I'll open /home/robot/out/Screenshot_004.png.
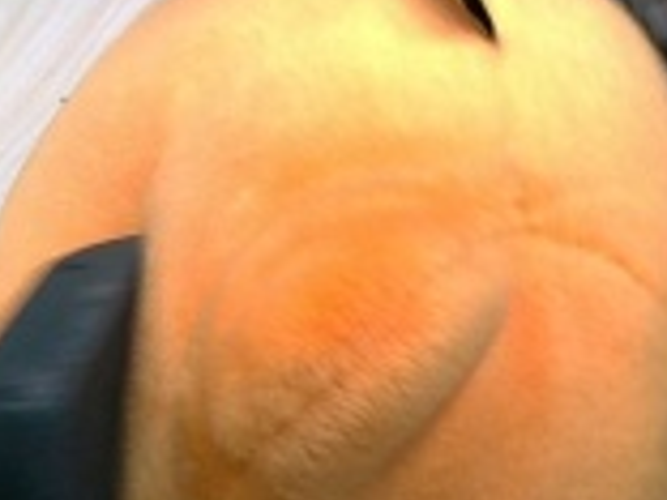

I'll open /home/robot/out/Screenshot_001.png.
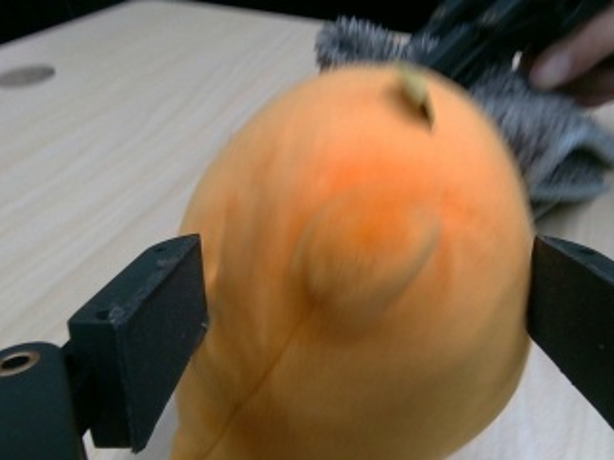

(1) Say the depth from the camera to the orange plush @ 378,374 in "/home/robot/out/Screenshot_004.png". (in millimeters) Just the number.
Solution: 72
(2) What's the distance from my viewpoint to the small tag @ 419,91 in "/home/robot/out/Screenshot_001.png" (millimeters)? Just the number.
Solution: 96
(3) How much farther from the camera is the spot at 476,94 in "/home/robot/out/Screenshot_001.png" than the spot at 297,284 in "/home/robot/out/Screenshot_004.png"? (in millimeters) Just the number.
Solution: 84
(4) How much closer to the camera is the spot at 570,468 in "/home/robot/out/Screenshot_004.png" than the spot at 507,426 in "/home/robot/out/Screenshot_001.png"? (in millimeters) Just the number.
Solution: 73
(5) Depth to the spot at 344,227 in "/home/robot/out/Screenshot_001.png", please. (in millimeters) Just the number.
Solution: 98
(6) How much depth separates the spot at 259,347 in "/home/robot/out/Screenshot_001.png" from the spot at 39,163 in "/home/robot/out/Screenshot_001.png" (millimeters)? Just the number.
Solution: 191
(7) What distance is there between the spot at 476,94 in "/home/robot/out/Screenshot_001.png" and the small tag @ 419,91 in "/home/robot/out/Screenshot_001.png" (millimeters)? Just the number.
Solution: 93
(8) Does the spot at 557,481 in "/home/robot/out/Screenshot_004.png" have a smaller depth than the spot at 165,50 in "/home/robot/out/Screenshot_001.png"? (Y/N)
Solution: Y
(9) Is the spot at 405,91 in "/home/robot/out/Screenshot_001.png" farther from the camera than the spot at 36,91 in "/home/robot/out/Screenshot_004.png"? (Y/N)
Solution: N
